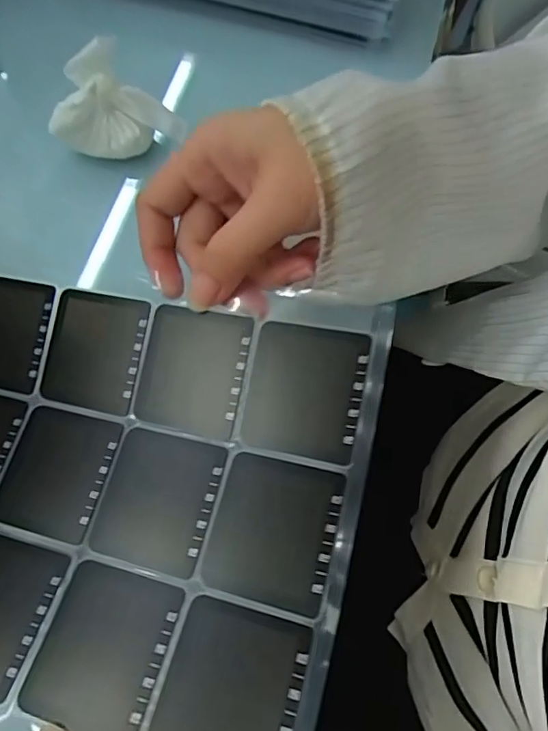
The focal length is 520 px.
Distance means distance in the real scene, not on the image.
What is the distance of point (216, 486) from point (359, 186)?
139 millimetres

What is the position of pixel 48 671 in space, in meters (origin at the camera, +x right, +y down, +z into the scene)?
(-0.087, 0.118, 0.198)

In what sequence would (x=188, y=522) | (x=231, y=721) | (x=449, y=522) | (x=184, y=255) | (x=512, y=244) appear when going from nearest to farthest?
(x=231, y=721), (x=188, y=522), (x=184, y=255), (x=512, y=244), (x=449, y=522)

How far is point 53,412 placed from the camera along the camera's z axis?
25.0 cm

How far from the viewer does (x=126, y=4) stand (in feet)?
1.337

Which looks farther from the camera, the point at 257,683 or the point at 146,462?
the point at 146,462

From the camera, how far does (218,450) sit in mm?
228

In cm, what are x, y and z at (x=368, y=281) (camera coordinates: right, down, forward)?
(4.6, -4.1, 25.2)

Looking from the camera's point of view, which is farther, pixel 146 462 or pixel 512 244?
pixel 512 244

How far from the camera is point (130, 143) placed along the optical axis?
32.1 cm

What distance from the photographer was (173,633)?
0.654 ft

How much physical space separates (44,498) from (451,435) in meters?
0.301

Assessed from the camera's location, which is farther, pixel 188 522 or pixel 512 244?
pixel 512 244

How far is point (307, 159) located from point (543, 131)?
0.120 m

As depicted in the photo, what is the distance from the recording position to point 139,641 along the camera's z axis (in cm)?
20.0

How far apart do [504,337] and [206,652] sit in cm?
23.6

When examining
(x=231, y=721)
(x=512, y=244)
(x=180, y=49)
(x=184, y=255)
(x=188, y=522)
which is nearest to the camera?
(x=231, y=721)

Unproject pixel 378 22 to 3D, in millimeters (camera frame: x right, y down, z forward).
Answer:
(72, -238, 358)

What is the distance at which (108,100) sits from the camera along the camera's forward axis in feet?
1.031

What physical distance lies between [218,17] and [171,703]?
1.445ft

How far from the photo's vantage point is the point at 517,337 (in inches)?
11.73

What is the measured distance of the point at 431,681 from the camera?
1.114 feet

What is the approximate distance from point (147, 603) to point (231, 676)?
4.4 centimetres
